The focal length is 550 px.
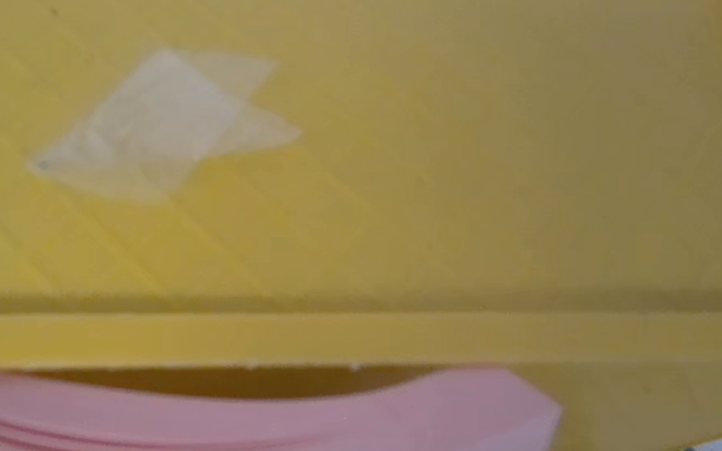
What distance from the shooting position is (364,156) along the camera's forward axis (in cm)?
8.9

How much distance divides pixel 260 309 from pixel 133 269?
0.018 meters

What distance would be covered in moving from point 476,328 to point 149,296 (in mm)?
42

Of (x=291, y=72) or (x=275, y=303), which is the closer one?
(x=275, y=303)

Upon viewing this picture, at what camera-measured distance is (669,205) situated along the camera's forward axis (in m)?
0.098

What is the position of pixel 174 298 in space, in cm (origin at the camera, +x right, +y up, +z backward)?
(-2.4, -0.9, -6.8)

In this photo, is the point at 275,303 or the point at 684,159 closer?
the point at 275,303

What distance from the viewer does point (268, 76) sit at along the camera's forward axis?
9.2cm

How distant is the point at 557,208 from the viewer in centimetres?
9.3

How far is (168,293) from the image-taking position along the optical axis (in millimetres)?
68

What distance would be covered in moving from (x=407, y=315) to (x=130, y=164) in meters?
0.044

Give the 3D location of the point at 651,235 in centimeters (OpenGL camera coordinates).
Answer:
(4.2, -0.2, -9.4)

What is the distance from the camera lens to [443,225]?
0.281 feet

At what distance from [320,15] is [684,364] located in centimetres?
7.4

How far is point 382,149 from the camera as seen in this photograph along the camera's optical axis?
9.0 cm

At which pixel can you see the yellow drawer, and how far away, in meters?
(225, 35), 0.094 meters

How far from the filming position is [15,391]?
0.185 feet
